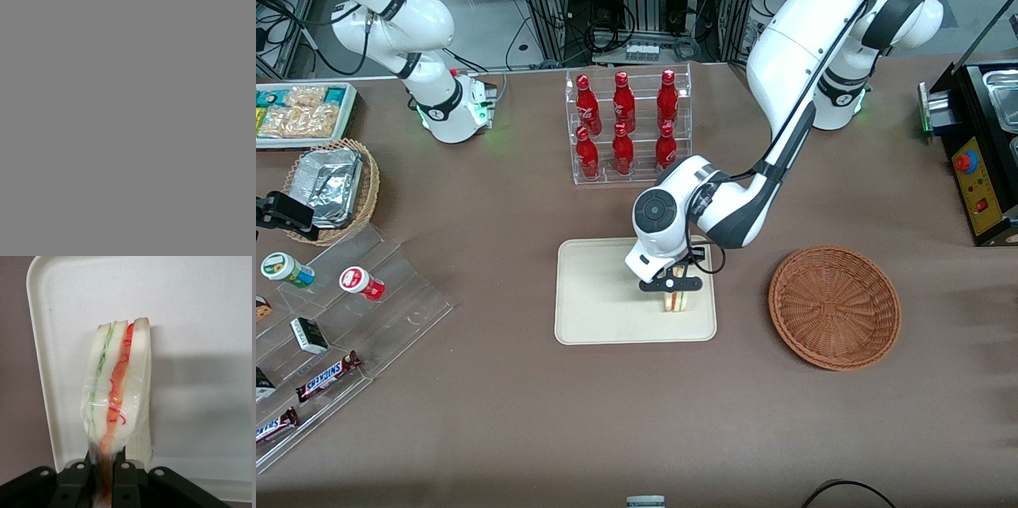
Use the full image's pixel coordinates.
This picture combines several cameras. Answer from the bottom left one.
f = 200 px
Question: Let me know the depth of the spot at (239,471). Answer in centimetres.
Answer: 22.7 centimetres

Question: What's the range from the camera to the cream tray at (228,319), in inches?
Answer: 7.5 inches

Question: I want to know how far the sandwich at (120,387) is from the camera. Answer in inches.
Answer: 5.8 inches

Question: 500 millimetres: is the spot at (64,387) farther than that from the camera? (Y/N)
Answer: N

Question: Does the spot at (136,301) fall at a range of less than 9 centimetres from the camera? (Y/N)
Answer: N

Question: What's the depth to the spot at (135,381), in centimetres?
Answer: 15.0 centimetres

